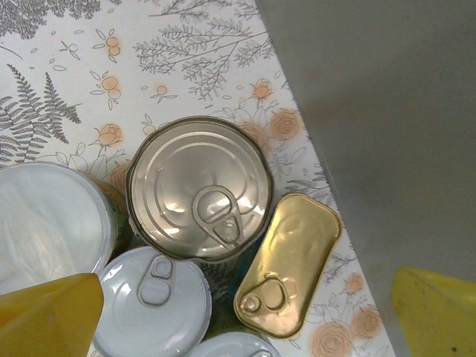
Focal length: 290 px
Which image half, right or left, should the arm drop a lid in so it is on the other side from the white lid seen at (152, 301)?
right

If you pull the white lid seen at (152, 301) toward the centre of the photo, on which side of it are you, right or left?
right

